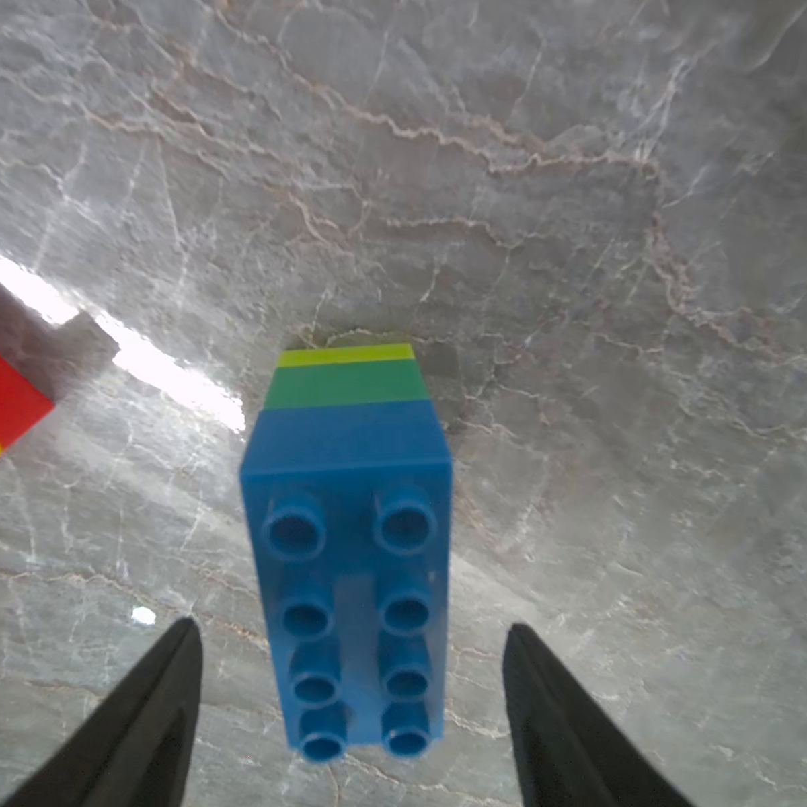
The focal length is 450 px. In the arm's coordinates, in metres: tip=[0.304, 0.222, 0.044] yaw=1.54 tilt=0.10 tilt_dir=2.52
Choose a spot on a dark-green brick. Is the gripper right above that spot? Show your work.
Dark-green brick: at (344, 384)
Going straight down, the gripper lands at: (349, 650)
Error right in the image ≈ -0.001 m
Error up in the image ≈ 0.050 m
Image right, in the arm's axes = (cos(yaw), sin(yaw)) = (cos(1.54), sin(1.54)) = (0.031, 1.000)
Image up, in the arm's axes = (-sin(yaw), cos(yaw)) = (-1.000, 0.031)
Move = error right × image right + error up × image up = -0.001 × (0.031, 1.000) + 0.050 × (-1.000, 0.031) = (-0.050, 0.001) m
Goal = tip + move = (0.304, 0.222) + (-0.050, 0.001) = (0.254, 0.223) m
Distance to move = √((-0.050)² + 0.001²) = 0.050 m
Lined up (within 0.02 m)? 0.050 ≥ 0.02, so no
